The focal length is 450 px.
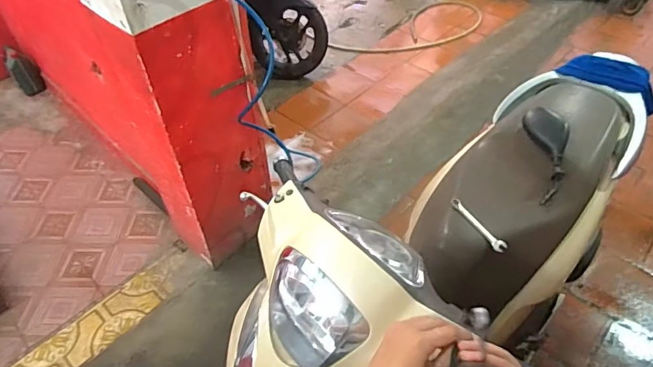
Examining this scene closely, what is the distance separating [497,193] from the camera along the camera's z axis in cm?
115.0

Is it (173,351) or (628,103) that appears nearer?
(628,103)

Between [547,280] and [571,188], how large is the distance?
238 mm

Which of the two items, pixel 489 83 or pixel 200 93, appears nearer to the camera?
pixel 200 93

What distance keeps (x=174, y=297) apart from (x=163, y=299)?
0.047 m

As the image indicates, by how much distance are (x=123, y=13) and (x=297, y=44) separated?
175.4cm

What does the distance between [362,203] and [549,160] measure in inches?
41.63

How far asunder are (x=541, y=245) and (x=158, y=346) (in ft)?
4.346

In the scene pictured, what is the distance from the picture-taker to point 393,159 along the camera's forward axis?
2.251 m

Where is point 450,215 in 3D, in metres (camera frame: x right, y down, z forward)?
(0.304, 0.078, 1.110)

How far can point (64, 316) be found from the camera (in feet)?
5.589

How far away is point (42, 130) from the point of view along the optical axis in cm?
249.6

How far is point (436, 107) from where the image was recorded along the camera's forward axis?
235.6cm

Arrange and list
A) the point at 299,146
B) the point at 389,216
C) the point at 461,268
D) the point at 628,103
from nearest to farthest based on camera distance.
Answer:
1. the point at 461,268
2. the point at 628,103
3. the point at 389,216
4. the point at 299,146

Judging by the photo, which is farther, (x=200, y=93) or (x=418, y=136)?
(x=418, y=136)

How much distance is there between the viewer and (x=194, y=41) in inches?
48.74

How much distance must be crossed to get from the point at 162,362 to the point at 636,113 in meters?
1.679

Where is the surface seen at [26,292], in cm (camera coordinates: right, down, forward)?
(-114.3, 41.6, 173.2)

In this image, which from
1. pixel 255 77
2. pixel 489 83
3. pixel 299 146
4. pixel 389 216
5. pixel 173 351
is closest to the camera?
pixel 255 77

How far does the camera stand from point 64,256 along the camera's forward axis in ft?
6.317

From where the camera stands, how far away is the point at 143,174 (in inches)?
83.03

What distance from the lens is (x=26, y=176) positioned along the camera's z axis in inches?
88.27

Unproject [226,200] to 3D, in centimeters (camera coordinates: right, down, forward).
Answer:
(-36.7, 6.3, 166.7)
